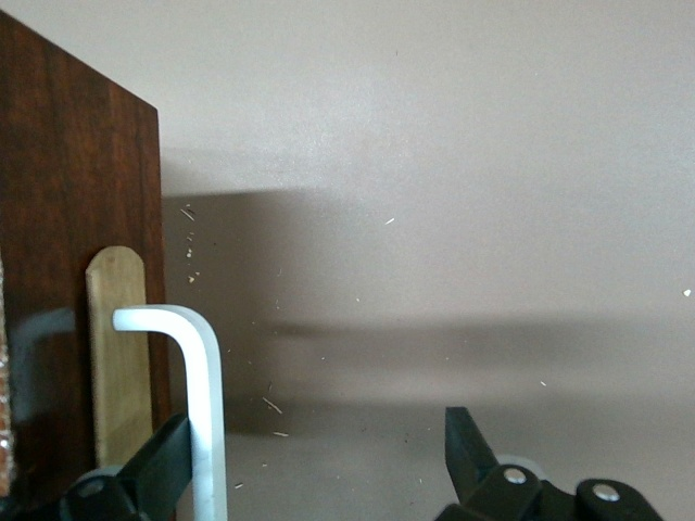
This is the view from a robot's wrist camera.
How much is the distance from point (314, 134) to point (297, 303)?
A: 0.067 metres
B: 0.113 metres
B
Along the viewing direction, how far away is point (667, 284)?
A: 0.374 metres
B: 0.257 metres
B
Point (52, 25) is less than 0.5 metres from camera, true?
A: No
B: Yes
B
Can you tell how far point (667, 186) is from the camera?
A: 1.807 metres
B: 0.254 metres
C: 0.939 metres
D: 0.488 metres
B
